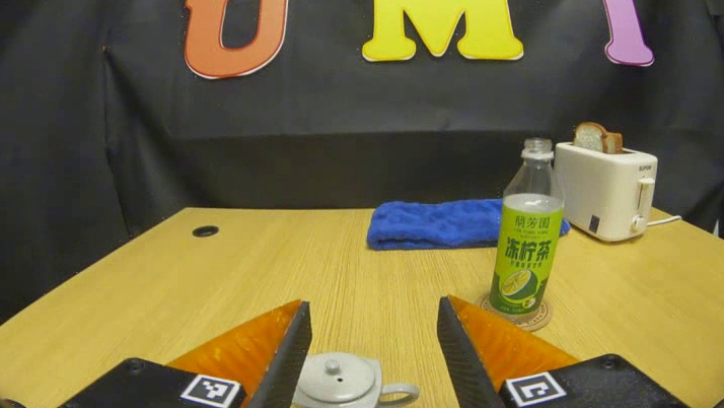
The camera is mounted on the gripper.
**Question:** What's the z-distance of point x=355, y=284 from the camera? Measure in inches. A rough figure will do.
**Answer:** 15 inches

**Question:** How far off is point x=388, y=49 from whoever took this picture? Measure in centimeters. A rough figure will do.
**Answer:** 56 centimeters

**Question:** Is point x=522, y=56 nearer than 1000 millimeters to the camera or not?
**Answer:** yes

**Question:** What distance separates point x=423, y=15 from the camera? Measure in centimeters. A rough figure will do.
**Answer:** 53 centimeters

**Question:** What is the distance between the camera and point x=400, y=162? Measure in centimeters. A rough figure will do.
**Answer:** 62 centimeters

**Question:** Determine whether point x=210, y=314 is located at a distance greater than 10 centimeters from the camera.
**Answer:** yes

